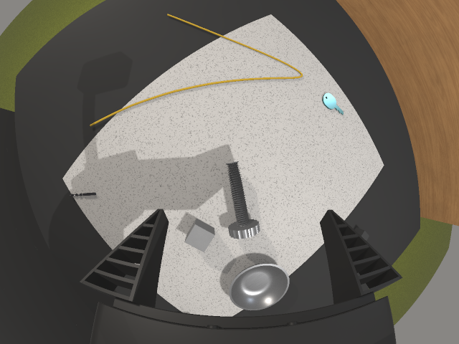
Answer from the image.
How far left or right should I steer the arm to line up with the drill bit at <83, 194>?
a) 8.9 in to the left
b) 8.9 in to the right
a
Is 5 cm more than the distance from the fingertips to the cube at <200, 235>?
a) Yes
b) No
b
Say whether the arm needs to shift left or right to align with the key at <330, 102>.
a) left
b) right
b
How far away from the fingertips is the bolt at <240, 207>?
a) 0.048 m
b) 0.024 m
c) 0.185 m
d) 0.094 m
d
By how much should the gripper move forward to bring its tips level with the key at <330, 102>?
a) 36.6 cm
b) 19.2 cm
b
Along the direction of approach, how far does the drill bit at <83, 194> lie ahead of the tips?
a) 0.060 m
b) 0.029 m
a
